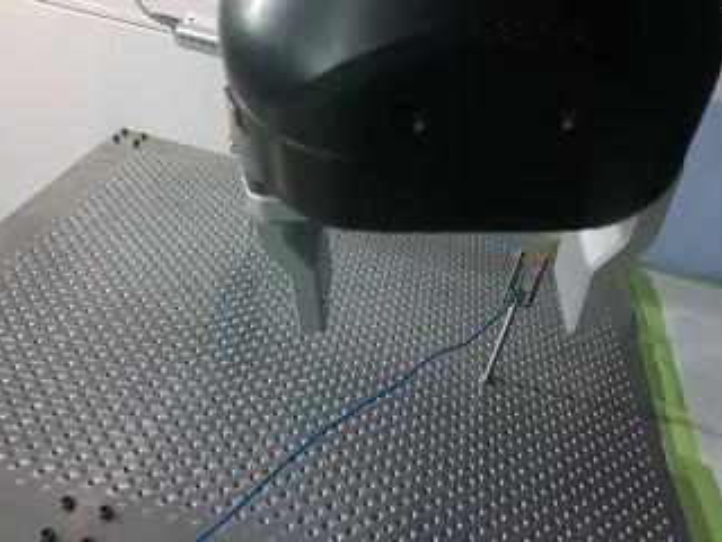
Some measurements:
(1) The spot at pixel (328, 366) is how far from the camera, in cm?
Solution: The camera is 72.4cm from the spot at pixel (328, 366).
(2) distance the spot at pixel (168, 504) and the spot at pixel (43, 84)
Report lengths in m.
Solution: Close to 1.323m.
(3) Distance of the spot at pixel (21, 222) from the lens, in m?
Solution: The depth is 0.839m.
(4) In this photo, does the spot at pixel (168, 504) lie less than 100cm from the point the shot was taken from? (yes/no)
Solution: Yes
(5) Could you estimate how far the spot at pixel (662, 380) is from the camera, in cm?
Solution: Around 82.0cm.
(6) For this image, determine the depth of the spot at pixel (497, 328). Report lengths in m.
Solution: The spot at pixel (497, 328) sits about 0.847m away.
